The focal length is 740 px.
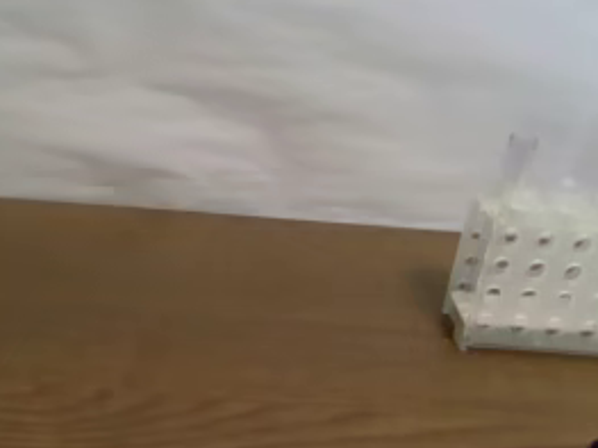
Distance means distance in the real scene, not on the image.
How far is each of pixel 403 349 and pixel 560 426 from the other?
3.92 inches

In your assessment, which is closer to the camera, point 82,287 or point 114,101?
point 82,287

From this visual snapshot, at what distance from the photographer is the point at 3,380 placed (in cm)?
39.1

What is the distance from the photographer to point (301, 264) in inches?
22.54

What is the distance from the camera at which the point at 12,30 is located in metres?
0.565

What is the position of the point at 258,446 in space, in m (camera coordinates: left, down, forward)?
(0.021, 0.115, 0.374)

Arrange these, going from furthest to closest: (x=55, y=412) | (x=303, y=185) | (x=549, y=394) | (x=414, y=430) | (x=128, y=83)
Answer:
(x=303, y=185)
(x=128, y=83)
(x=549, y=394)
(x=414, y=430)
(x=55, y=412)

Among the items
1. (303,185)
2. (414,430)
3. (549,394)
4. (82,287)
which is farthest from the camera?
(303,185)

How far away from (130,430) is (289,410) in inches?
3.55

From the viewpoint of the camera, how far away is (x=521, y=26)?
603mm

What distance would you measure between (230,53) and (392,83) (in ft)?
0.425

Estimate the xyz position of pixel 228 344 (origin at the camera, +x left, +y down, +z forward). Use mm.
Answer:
(45, 76, 458)

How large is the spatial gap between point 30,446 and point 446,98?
42.5 centimetres

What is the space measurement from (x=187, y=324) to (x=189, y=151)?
195 mm

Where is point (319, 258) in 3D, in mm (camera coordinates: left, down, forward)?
(-14, 27, 585)

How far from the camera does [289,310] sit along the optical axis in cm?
50.8

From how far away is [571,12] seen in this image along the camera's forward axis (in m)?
0.603

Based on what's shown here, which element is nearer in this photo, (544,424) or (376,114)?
(544,424)

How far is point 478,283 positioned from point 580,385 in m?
0.086

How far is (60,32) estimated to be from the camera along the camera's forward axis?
0.569 meters

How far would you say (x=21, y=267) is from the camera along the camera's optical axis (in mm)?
512

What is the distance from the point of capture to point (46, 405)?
37.8 cm
